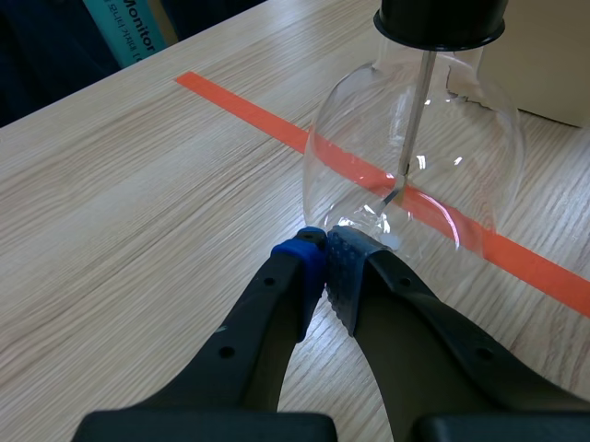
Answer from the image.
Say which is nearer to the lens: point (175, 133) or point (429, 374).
point (429, 374)
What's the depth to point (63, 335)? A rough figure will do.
19 cm
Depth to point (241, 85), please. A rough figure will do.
32 cm
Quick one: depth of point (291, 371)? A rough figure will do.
16 cm
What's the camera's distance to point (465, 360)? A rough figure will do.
7 cm
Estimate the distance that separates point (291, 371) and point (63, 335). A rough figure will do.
12 cm
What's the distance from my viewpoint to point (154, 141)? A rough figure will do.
28 cm
